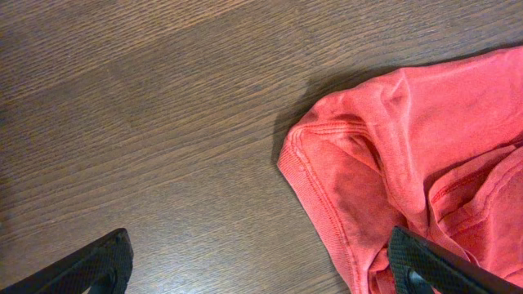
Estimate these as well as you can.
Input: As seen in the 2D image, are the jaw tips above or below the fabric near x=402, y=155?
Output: In the 2D image, the jaw tips are below the fabric near x=402, y=155.
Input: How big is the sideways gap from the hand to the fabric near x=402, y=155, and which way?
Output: My estimate is 101 mm right.
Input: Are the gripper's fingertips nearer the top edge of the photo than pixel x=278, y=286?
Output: Yes.
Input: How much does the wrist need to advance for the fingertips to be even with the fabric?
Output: Something like 97 mm.
